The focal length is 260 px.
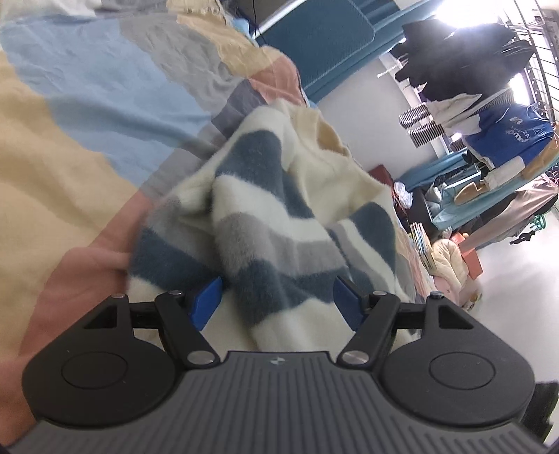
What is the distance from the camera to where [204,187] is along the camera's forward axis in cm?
20.6

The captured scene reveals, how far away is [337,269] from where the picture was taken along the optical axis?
280mm

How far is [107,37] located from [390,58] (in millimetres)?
2115

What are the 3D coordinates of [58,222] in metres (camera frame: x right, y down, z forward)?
(-0.134, 0.002, 0.117)

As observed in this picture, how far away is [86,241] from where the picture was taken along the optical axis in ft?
0.423

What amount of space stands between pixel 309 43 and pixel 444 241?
176.0 centimetres

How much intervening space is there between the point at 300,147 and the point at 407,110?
206.2 cm

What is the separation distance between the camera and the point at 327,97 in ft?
6.671

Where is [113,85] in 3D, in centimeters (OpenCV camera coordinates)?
(-16.1, -13.0, 19.1)

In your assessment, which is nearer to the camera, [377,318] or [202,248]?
[377,318]

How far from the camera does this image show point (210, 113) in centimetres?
30.1

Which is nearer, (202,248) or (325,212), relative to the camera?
(202,248)

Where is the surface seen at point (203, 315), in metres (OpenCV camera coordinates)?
(-0.033, 0.041, 0.103)

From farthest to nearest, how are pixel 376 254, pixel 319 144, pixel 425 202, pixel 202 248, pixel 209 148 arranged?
pixel 425 202 > pixel 319 144 > pixel 376 254 > pixel 209 148 > pixel 202 248

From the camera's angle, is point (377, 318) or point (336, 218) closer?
point (377, 318)

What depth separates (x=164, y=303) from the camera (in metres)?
0.087

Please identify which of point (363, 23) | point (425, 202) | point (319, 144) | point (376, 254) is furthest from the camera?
point (425, 202)

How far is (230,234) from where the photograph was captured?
18.8 cm

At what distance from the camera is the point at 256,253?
0.603 feet

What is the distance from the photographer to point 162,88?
0.809 ft

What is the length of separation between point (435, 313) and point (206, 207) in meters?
0.178

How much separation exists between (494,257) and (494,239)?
0.747 m

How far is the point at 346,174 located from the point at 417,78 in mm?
1063
